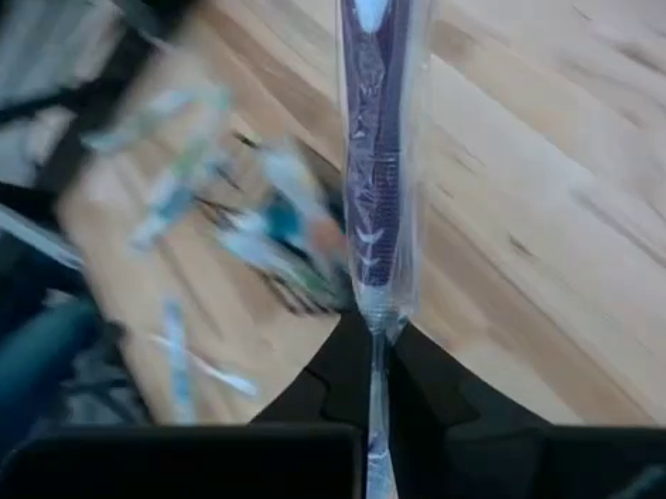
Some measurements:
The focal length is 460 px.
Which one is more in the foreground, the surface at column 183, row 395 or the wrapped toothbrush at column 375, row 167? the wrapped toothbrush at column 375, row 167
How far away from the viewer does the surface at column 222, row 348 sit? 49.7 centimeters
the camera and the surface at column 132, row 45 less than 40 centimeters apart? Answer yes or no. no
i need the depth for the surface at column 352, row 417 6.1 centimeters
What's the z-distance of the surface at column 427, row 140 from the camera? 40.8 centimeters
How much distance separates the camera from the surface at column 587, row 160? 34.2 centimeters
